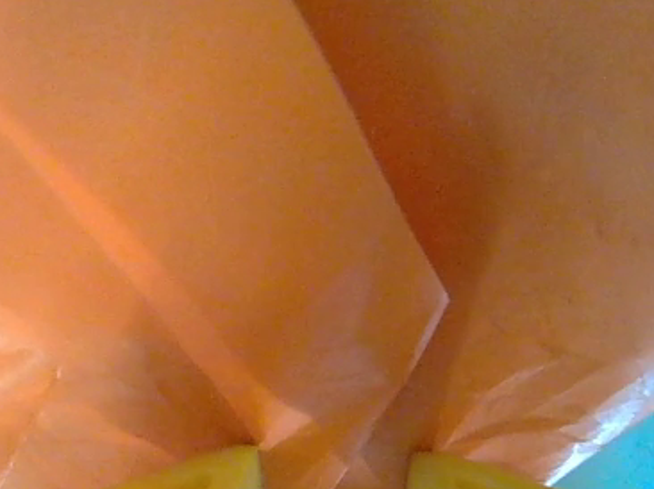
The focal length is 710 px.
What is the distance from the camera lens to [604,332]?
83 mm

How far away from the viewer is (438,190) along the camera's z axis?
0.080m

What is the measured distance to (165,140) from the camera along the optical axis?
0.077 meters

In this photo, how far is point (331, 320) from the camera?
0.085 m

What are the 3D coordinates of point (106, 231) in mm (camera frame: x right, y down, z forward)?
(-25, -2, 80)

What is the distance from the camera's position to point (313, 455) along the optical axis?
0.297ft

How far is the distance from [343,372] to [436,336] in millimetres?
12

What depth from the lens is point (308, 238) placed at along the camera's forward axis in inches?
3.20

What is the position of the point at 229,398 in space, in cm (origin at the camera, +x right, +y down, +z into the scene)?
(-1.2, 1.9, 8.9)

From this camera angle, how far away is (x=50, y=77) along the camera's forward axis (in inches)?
2.92

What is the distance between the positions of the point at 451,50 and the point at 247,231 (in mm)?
30

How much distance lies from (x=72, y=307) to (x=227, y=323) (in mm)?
19

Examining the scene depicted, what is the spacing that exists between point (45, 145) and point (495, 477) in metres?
0.063

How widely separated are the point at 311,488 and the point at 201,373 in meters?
0.021

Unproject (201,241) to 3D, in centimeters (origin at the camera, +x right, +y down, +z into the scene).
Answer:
(-1.5, 0.0, 8.1)

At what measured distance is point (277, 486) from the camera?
0.092 m

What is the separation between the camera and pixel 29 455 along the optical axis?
0.094 m
